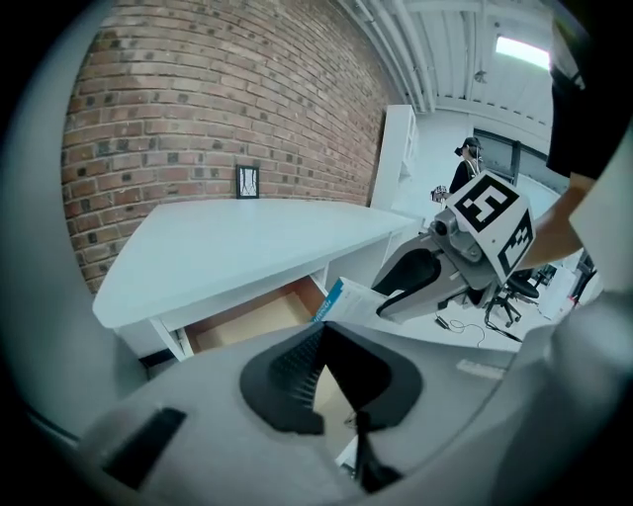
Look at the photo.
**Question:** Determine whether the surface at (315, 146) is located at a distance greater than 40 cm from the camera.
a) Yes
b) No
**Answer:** a)

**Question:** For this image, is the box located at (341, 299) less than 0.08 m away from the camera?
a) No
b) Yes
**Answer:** a)

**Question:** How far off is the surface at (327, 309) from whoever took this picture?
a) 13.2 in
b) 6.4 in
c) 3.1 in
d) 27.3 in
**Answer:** b)

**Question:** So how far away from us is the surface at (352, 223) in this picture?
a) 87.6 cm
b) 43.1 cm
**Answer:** b)

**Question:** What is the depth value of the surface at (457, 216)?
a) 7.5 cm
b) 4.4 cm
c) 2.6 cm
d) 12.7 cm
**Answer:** d)

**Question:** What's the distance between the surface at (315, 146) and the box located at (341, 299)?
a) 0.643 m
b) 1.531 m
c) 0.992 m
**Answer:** c)

